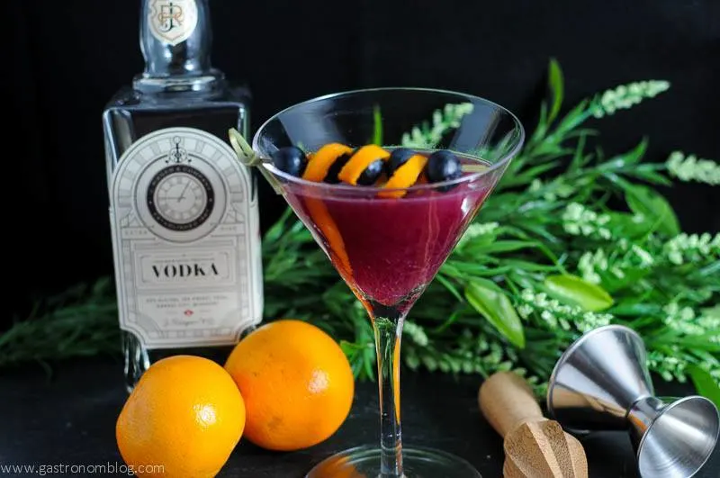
Give your best guess for how wide the bottle label at (185,241) is. I need it in metres. Answer in a sentence.
The physical width of the bottle label at (185,241) comes out to 0.080 meters.
Give your best guess for how wide the orange fruit at (292,384) is. I need it in metres. Answer in a sentence.
The physical width of the orange fruit at (292,384) comes out to 0.067 meters.
Looking at this picture, how long is the bottle label at (185,241), in metres? Answer in a sentence.
In real life, the bottle label at (185,241) is about 0.121 meters long.
What is the longest dimension of the bottle shoulder, in metres? Answer in a sentence.
Measured end to end, the bottle shoulder is approximately 0.080 meters.
Sanity check: how long is the glass rim really, in metres? Answer in a sentence.
The longest measurement of the glass rim is around 0.126 meters.
How much is the distance from the bottle shoulder at (181,98) to the bottle label at (185,241), in metres? Answer in a sentence.
The direct distance between the bottle shoulder at (181,98) and the bottle label at (185,241) works out to 0.079 meters.
closest to cam between the bottle label at (185,241) and the glass rim? Answer in a sentence.
Of the bottle label at (185,241) and the glass rim, nearest the camera position is the glass rim.
